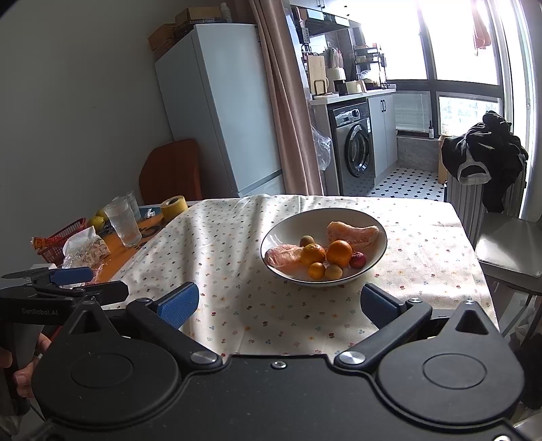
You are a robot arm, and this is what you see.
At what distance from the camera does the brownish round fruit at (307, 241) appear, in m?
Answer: approx. 0.421 m
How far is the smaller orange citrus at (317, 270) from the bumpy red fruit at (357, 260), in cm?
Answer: approx. 6.3 cm
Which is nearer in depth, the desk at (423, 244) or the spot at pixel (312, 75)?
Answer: the desk at (423, 244)
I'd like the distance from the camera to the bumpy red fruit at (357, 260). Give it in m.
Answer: approx. 0.358 m
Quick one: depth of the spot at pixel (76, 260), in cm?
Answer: approx. 49.2 cm
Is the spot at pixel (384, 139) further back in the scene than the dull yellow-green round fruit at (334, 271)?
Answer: yes
